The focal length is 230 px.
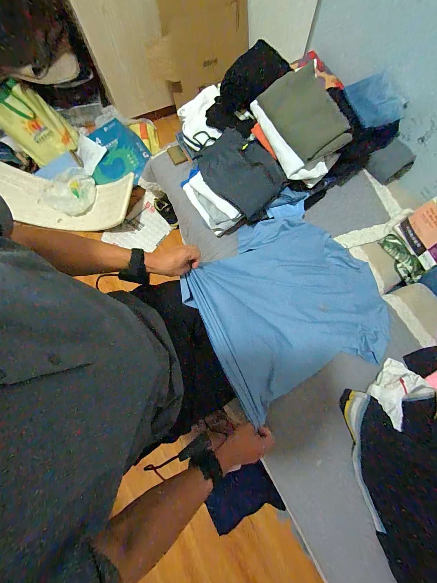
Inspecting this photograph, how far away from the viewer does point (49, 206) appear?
1186 mm

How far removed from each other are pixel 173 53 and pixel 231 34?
0.28 metres

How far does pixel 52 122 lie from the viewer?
1.24 meters

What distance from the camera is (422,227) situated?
0.72 meters

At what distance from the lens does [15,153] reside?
125.2cm

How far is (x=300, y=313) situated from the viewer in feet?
2.19

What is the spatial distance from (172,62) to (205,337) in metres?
1.35

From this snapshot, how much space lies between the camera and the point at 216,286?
620mm

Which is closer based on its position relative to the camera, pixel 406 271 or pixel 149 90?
pixel 406 271

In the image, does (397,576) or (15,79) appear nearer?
(397,576)

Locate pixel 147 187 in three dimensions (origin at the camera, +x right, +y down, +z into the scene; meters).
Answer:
(-0.310, -0.454, 1.015)

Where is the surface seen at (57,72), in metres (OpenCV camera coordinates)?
(-0.788, -1.073, 1.141)

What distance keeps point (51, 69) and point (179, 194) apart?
94.9 centimetres

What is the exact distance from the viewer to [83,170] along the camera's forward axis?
1.23 m

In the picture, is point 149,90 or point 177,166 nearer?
point 177,166

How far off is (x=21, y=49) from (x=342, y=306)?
1.71 m

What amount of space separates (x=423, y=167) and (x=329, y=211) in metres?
0.33

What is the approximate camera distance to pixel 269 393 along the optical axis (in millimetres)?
559

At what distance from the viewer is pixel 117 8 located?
95.6 cm

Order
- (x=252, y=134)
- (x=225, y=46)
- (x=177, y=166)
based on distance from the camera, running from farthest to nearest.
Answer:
(x=225, y=46), (x=177, y=166), (x=252, y=134)

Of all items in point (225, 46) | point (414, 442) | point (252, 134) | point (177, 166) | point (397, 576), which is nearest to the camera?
point (397, 576)

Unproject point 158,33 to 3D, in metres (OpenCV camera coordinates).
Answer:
(-0.265, -1.145, 1.035)

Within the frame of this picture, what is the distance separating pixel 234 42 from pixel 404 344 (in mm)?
1432
